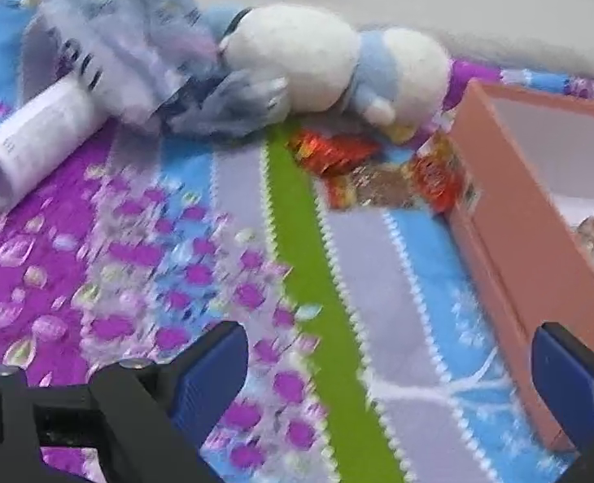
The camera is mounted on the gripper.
Looking through the camera, the spot at pixel x=166, y=68 is about 475 mm away.
The distance between the lens and the spot at pixel x=475, y=182 is 499 mm.
Along the camera's viewing axis, the spot at pixel x=469, y=98 is 516 mm out.
The distance between the lens and the spot at pixel x=136, y=46 is 528 mm.
distance from the spot at pixel x=521, y=174 to the spot at pixel x=136, y=46 is roughly 356 mm
Measured from the camera, the spot at pixel x=228, y=44 is 581 mm away.
Measured in 3D, the distance from the spot at pixel x=475, y=182 to the spot at pixel x=469, y=98 is 80 mm.
